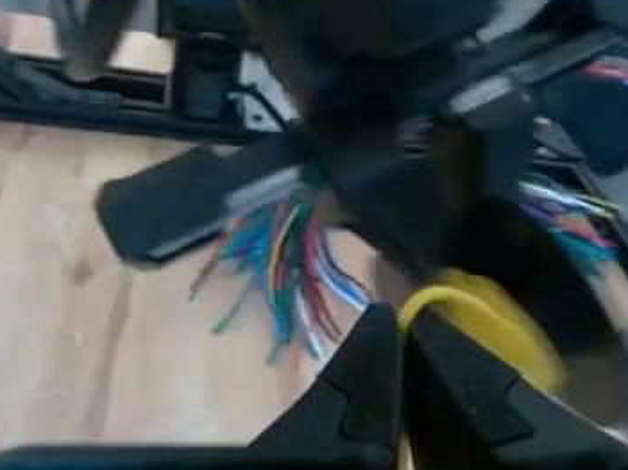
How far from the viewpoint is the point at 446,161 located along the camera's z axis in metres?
0.163

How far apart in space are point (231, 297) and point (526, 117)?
0.255m

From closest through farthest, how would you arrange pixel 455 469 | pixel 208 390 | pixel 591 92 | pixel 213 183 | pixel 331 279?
pixel 455 469 → pixel 213 183 → pixel 208 390 → pixel 331 279 → pixel 591 92

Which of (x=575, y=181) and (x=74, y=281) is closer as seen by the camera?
(x=74, y=281)

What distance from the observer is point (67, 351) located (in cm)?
32.6

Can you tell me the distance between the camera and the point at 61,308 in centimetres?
34.6

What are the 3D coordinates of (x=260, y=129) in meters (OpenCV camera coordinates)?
(-0.044, -0.089, 0.492)

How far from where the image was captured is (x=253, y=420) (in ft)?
1.045

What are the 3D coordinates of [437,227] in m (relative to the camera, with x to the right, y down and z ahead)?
(0.036, -0.002, 0.166)

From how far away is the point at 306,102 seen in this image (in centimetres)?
16.3

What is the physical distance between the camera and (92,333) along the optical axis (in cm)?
33.8

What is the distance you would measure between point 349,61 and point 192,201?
0.178ft

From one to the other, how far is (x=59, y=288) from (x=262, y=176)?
0.783 feet

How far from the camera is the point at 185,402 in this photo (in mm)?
318

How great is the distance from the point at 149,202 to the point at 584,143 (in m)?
2.197

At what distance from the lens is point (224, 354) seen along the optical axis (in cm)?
34.6

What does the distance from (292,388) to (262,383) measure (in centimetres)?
1.8

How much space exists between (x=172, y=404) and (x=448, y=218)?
0.212 m

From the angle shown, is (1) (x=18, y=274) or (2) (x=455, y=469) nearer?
(2) (x=455, y=469)

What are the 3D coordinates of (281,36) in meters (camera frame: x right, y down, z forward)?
(-0.009, -0.055, 0.161)

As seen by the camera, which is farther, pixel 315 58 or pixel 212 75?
pixel 212 75

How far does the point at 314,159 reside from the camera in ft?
0.537

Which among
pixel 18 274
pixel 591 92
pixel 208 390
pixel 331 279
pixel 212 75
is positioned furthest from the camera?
pixel 591 92
